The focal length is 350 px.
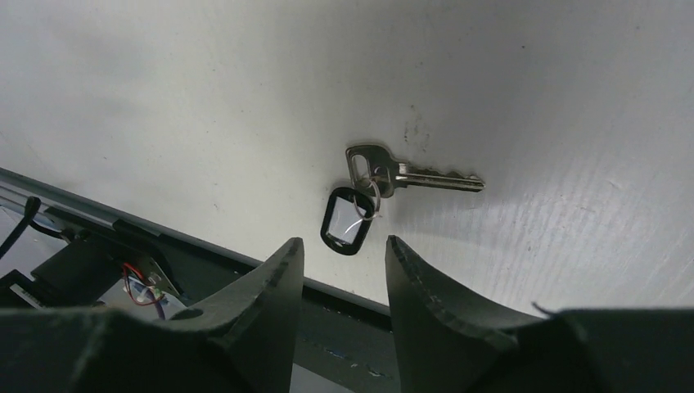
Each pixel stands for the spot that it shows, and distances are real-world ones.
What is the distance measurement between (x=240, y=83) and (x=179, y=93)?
0.042 metres

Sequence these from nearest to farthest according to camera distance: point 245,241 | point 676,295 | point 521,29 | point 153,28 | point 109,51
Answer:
point 521,29 < point 676,295 < point 153,28 < point 109,51 < point 245,241

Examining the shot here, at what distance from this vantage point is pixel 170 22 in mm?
141

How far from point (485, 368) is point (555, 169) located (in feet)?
0.267

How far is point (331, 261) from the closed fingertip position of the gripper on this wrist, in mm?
53

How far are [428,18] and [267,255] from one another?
17.6 centimetres

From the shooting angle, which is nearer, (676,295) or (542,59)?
(542,59)

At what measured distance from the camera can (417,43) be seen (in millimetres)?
103

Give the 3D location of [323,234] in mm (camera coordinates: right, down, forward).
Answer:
(-12, 18, 181)

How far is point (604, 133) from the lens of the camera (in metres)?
0.095

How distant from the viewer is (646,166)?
0.096 m

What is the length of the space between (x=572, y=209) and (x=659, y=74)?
4.5cm

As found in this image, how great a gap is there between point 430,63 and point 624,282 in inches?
3.96

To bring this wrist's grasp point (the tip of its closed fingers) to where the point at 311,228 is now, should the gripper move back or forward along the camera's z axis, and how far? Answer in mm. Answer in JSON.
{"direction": "forward", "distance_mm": 38}

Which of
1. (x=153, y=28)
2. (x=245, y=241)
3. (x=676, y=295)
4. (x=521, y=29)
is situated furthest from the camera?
(x=245, y=241)

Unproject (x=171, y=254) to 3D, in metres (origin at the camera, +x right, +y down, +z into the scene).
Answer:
(-0.161, 0.050, 0.320)

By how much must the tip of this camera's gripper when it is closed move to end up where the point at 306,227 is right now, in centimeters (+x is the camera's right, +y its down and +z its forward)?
(-2.1, -0.3, 3.9)

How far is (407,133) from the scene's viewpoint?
12.3 centimetres

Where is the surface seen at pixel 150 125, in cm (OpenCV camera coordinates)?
(-11.0, -4.1, 19.6)

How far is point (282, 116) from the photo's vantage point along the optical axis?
146mm

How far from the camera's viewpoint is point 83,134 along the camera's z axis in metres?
0.242

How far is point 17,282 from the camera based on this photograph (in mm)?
336

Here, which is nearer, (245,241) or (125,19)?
(125,19)

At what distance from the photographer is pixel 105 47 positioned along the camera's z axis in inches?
6.72

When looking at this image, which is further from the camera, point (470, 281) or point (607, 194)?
point (470, 281)

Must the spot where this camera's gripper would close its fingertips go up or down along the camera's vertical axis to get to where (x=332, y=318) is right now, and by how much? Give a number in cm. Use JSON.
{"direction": "down", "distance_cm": 6.6}

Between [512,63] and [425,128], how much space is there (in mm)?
33
